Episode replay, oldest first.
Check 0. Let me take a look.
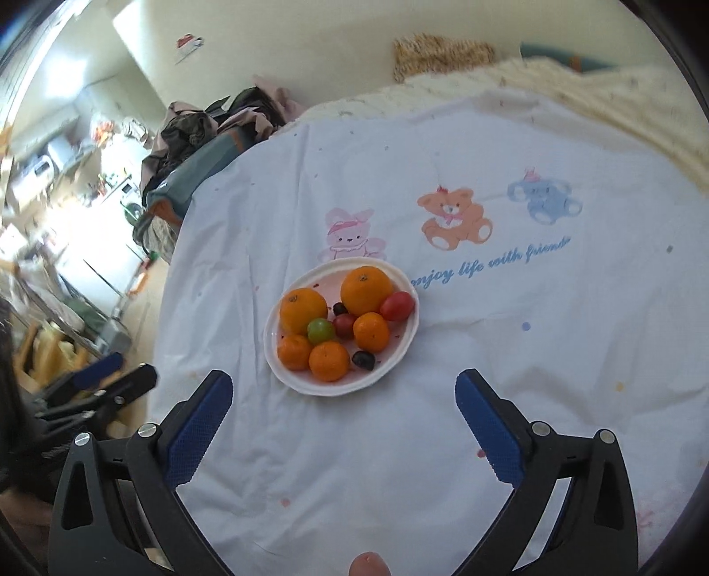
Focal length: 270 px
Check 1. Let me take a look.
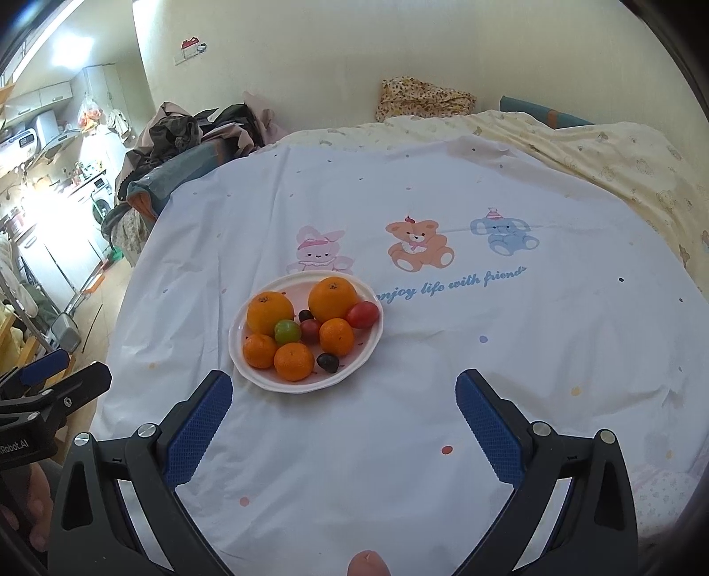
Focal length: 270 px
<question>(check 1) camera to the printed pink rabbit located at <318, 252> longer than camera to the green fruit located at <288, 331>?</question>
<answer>yes</answer>
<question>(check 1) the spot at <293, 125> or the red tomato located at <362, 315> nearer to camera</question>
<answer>the red tomato located at <362, 315></answer>
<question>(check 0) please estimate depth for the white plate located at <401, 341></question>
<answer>287 mm</answer>
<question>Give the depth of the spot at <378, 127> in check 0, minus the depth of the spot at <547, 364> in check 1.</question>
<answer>433 mm</answer>
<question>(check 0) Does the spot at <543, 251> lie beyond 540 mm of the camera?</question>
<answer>no</answer>
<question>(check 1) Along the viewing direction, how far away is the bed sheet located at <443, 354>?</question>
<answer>285 mm</answer>
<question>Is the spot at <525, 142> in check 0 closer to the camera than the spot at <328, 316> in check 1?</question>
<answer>no</answer>
